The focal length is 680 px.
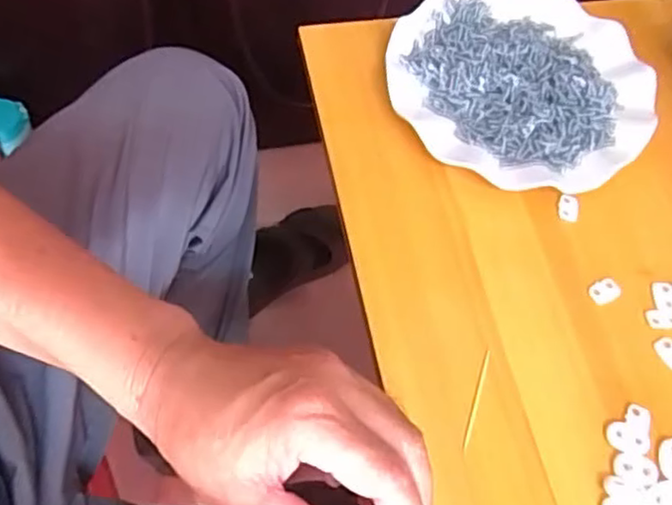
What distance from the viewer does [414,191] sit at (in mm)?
450

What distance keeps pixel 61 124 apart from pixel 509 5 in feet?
1.132

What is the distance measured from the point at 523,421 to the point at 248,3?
0.608 meters

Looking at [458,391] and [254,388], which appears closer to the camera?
[254,388]

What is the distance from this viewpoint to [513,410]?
1.250 ft

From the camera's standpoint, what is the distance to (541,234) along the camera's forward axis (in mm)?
435

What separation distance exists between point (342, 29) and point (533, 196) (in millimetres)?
193

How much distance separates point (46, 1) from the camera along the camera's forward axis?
720 mm

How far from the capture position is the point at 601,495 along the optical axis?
36.1 centimetres

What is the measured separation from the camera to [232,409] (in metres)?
0.285

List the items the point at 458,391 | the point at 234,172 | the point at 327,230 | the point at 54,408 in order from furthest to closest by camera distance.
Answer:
the point at 327,230
the point at 234,172
the point at 54,408
the point at 458,391

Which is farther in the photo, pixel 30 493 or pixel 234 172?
pixel 234 172

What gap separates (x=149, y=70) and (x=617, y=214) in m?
0.348

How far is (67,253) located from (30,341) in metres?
0.046

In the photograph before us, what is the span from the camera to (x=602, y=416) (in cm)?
38.3

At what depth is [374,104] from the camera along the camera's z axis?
0.487m

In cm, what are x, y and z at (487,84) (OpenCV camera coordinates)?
(10.5, -11.7, 47.2)

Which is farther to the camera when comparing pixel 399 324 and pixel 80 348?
pixel 399 324

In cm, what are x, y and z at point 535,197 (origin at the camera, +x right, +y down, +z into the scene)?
(13.0, -3.6, 44.4)

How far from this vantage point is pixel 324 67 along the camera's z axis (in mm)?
501

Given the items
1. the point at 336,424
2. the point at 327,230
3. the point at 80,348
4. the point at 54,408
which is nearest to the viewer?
the point at 336,424

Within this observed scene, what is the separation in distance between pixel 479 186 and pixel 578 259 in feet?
0.253

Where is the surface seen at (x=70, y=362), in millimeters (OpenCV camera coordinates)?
(-123, 51, 312)
